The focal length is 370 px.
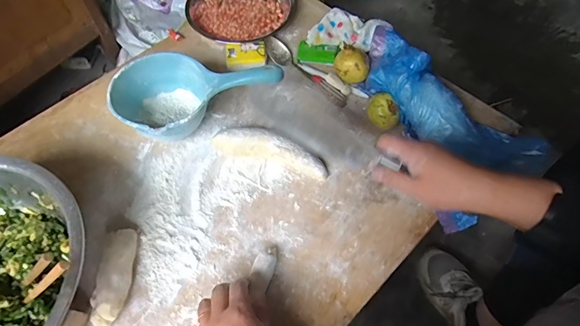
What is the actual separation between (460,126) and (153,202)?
1.541ft

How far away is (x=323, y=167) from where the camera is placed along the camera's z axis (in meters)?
0.566

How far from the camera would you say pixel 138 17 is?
106.1 centimetres

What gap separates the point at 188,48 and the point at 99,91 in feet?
0.593

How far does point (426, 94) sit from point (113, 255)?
49.5 centimetres

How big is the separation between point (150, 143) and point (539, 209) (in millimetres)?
537

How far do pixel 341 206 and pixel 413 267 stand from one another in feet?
1.154

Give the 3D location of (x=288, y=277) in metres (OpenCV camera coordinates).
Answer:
(-0.003, 0.154, 0.500)

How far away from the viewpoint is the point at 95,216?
0.550 m

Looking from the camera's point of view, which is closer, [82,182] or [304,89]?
[82,182]

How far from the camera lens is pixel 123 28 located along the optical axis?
1.033 metres

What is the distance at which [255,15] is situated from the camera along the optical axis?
2.456ft

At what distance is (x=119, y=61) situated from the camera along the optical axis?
1056 mm

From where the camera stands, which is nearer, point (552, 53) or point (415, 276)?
point (415, 276)

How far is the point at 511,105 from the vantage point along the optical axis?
1.093 m

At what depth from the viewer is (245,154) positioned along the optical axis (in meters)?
0.592

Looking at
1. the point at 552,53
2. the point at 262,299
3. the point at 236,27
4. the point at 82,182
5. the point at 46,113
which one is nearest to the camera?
the point at 262,299

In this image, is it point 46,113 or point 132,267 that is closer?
point 132,267

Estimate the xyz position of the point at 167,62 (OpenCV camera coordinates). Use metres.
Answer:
(-0.202, -0.166, 0.614)

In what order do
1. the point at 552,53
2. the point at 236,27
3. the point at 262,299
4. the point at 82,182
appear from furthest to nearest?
the point at 552,53 → the point at 236,27 → the point at 82,182 → the point at 262,299

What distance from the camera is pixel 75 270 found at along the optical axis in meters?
0.427

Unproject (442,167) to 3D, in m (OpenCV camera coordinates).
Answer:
(0.154, 0.004, 0.376)

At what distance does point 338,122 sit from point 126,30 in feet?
2.392
